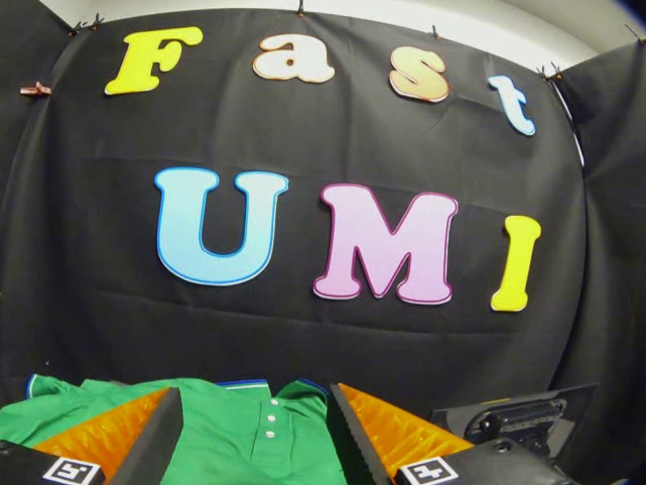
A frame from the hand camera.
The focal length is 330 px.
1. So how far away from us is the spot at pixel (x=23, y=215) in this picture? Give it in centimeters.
62.7 centimeters.
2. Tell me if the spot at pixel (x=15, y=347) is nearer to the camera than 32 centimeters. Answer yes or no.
No.
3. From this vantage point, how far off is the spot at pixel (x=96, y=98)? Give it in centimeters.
72.5 centimeters.
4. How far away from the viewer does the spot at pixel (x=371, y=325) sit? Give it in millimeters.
790 millimeters.
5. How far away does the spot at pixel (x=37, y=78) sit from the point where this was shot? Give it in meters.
0.610 meters.
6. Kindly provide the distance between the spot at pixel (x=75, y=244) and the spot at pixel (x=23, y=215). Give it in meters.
0.219 meters.
